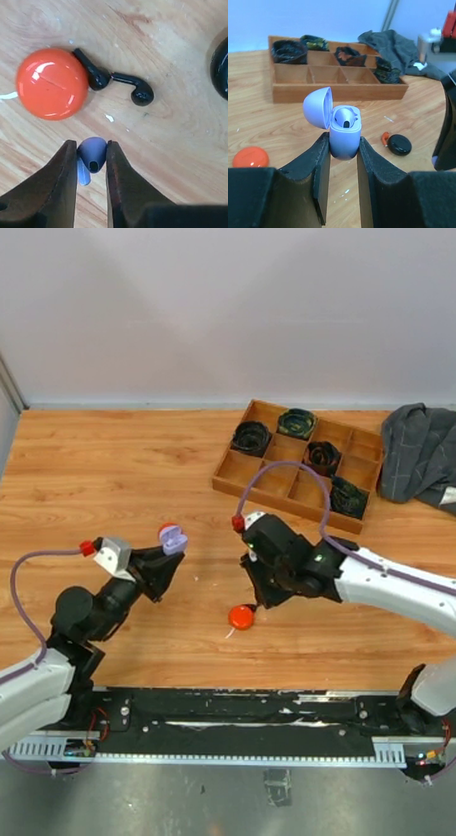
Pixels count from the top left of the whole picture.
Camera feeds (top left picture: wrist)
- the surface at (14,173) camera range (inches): 10.0
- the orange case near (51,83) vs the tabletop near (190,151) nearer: orange case
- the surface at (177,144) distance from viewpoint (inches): 9.1
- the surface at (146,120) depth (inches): 8.9
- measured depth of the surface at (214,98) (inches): 8.5
